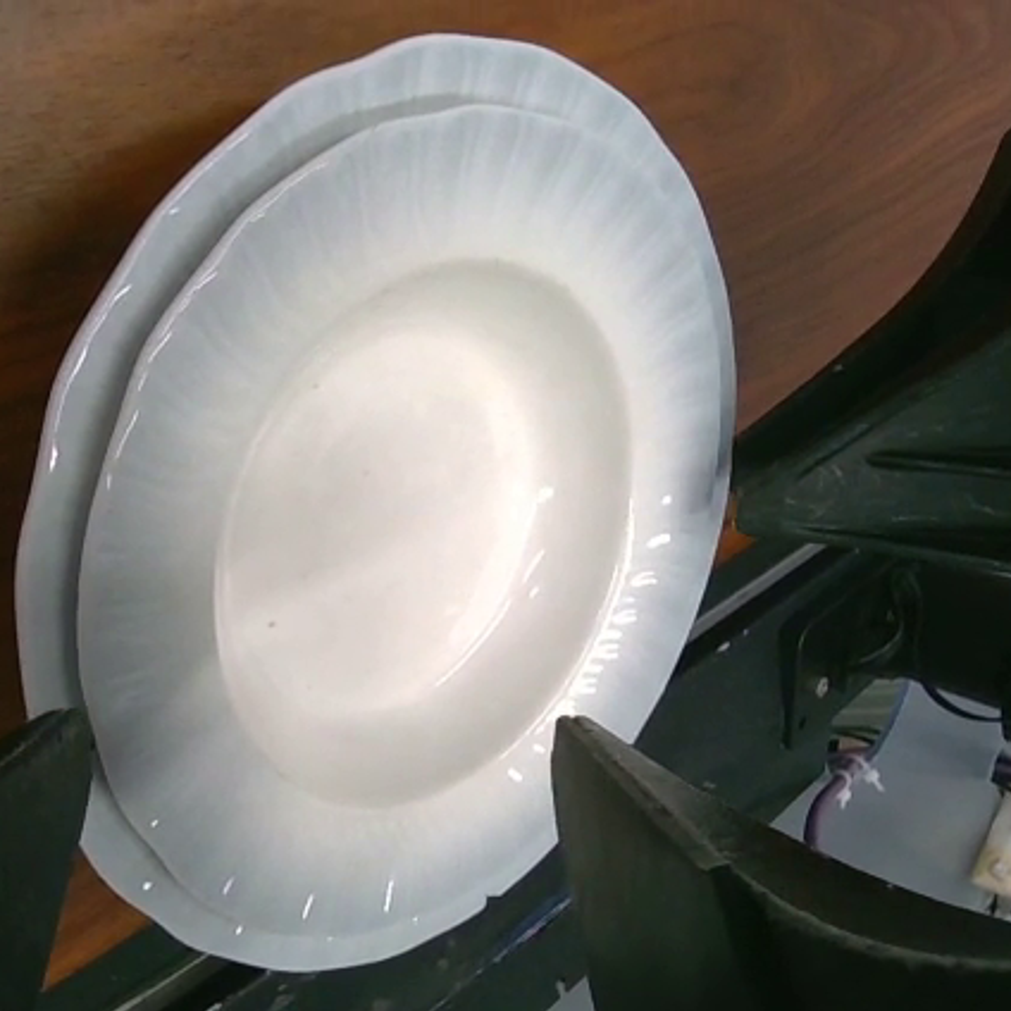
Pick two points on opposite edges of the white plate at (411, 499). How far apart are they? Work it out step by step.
True size ≈ 17.3 cm
Edge pixels: (274, 930), (535, 115)
Size in the image = √((535 − 274)² + (930 − 115)²) = 856 px
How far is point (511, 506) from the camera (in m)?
0.242
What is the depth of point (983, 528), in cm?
23.0
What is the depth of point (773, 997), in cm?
7.0
